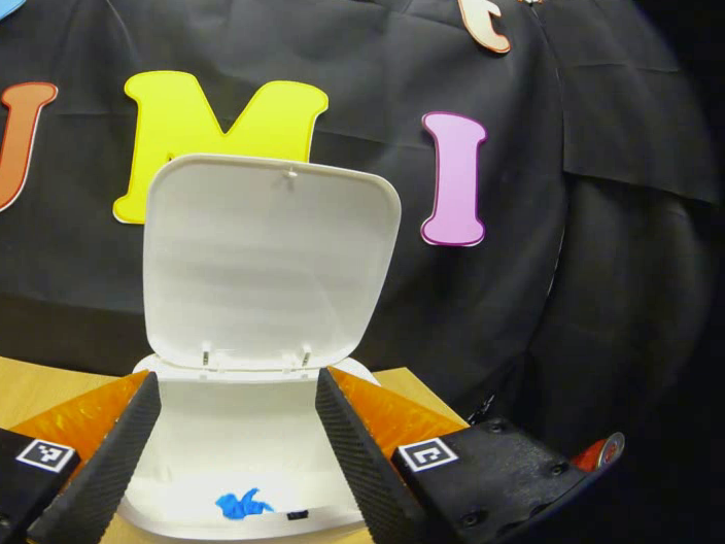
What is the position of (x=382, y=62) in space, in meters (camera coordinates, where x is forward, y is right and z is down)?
(0.556, 0.083, -0.473)

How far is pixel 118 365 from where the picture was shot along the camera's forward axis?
469 mm

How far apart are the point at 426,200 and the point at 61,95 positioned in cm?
72.0

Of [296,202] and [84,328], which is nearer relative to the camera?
[296,202]

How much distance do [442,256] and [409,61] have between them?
46.9 centimetres

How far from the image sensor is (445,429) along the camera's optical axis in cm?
10.6

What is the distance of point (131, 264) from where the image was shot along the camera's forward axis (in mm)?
432

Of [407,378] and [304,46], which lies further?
[407,378]

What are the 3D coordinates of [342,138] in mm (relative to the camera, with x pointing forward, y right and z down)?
(551, -23, -269)

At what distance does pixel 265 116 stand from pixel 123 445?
55.5 cm

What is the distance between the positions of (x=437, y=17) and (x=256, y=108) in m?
0.585

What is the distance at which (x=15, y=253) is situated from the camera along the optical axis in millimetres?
315

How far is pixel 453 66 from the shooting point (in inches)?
24.62

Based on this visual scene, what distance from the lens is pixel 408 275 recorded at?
0.645 meters

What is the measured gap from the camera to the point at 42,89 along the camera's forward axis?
266 mm

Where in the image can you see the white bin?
(249,439)

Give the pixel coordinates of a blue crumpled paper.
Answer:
(239, 505)

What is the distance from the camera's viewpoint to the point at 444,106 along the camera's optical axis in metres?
0.616

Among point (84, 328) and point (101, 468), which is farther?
point (84, 328)
